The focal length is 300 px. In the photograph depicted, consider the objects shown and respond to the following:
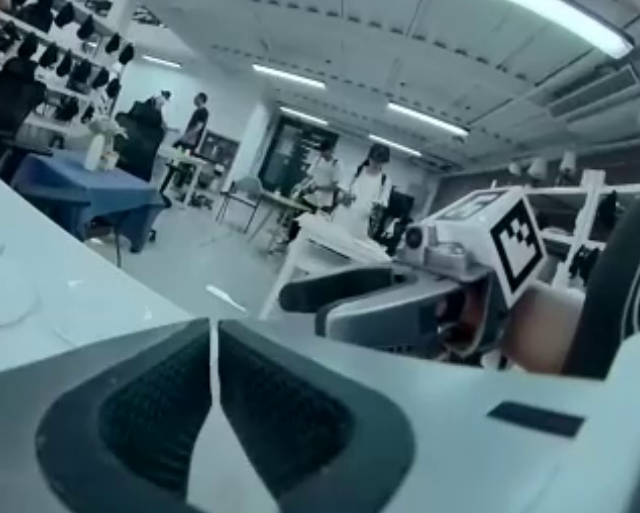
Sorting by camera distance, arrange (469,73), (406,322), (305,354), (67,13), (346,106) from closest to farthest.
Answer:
(305,354)
(406,322)
(67,13)
(469,73)
(346,106)

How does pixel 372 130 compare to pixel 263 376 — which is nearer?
pixel 263 376

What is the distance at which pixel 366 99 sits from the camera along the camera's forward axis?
4.488 meters

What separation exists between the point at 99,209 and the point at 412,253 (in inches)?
52.86

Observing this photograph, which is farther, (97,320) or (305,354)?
(97,320)

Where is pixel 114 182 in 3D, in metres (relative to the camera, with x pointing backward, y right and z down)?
(-1.226, -0.992, -0.323)

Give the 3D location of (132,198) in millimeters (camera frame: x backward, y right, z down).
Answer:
(-1338, -946, -260)

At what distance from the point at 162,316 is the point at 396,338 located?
367 millimetres

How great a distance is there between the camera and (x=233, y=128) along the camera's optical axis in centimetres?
411.8

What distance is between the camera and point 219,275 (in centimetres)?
251.8

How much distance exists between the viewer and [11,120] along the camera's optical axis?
116.6cm

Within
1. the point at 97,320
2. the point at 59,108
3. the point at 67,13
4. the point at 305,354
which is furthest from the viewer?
the point at 59,108

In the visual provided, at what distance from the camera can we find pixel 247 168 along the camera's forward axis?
4194 mm

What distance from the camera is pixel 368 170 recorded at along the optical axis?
102.56 inches

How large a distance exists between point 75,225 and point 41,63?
2070 mm

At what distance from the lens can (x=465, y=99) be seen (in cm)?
397.8

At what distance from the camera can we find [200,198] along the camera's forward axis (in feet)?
13.251

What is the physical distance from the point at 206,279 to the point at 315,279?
7.399ft

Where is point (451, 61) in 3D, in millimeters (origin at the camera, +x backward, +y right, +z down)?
(-3084, 1633, -2041)

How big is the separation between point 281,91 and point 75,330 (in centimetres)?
479.3

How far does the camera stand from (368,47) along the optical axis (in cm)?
329.8

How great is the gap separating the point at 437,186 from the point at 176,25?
507.1 centimetres

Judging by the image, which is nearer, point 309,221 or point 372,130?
point 309,221
